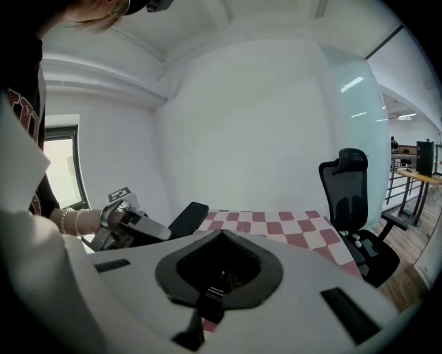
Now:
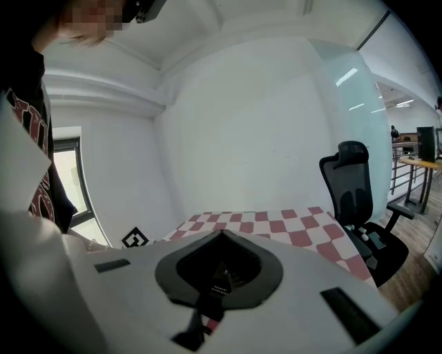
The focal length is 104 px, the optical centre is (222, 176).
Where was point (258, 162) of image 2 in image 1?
[258, 162]
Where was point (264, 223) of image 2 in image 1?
[261, 224]
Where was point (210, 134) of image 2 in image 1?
[211, 130]
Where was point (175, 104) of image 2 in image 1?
[178, 98]
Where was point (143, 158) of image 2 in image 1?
[141, 151]
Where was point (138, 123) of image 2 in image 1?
[138, 114]
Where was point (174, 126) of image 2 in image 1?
[175, 120]
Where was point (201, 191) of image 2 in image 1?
[198, 188]
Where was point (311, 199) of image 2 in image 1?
[308, 203]
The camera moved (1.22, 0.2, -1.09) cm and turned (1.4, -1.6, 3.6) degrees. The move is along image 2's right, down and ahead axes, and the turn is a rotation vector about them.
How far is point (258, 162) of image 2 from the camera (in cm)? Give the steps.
Same point in image 1: (258, 162)
Lens distortion: small
With the camera's turn undone = (258, 162) rotated by (-1.4, 1.6, -3.6) degrees = (260, 162)
Shift in x = 260 - 258 = 2 px, too small to triangulate
Depth by eye ~ 102.1 cm
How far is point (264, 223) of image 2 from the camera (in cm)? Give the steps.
Same point in image 1: (261, 224)
Lens distortion: small
With the camera's turn undone = (261, 224) rotated by (-1.4, 1.6, -3.6) degrees = (268, 225)
Shift in x = 268 - 264 = 4 px, too small to triangulate
Depth by eye ~ 44.5 cm
